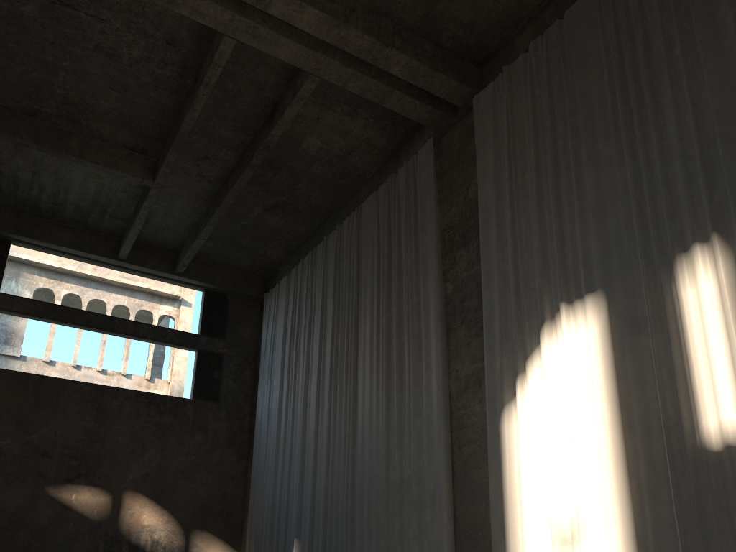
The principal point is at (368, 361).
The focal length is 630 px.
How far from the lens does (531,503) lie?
297 inches

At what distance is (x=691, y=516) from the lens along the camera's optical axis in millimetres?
5872

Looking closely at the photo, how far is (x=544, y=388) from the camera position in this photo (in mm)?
7635

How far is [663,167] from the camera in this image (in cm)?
681

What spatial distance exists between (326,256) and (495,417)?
713cm

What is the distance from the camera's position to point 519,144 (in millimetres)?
9035

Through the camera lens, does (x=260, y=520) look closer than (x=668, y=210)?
No

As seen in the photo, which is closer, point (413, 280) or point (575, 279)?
point (575, 279)

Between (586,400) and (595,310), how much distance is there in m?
1.05

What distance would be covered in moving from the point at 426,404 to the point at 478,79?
545 centimetres

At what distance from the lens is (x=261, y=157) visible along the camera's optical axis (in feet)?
39.3

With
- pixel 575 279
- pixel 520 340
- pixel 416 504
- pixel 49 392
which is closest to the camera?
pixel 575 279

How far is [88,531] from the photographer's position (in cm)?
1408

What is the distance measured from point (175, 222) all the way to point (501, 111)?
877 cm

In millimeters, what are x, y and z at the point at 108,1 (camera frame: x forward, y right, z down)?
(9471, -3885, -5392)

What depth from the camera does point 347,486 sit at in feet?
37.3

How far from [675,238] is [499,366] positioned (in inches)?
108

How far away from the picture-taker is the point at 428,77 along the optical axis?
396 inches

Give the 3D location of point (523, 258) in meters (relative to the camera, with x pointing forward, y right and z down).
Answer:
(8.50, 2.09, -1.39)

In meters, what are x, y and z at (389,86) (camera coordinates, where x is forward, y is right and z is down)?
(10.28, 0.36, -4.47)

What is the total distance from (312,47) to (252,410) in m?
9.78

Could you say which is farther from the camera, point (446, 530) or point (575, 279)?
point (446, 530)

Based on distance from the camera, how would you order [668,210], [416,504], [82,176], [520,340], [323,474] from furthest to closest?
[82,176]
[323,474]
[416,504]
[520,340]
[668,210]
